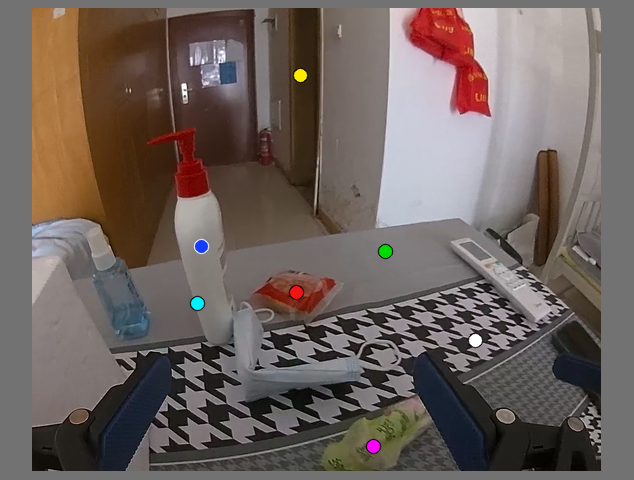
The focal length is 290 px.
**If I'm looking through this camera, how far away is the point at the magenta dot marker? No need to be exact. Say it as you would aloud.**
Six inches.

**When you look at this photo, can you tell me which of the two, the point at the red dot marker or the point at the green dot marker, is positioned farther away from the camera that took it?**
The point at the green dot marker.

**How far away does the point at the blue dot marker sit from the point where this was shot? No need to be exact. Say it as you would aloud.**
Eight inches.

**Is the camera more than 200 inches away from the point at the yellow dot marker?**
No.

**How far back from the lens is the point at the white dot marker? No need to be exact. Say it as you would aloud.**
Eleven inches.

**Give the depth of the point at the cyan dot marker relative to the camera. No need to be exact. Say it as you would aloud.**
Nine inches.

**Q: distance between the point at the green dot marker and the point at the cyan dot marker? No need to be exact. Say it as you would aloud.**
Eleven inches.

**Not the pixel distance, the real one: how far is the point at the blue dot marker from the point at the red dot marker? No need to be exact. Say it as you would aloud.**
Five inches.

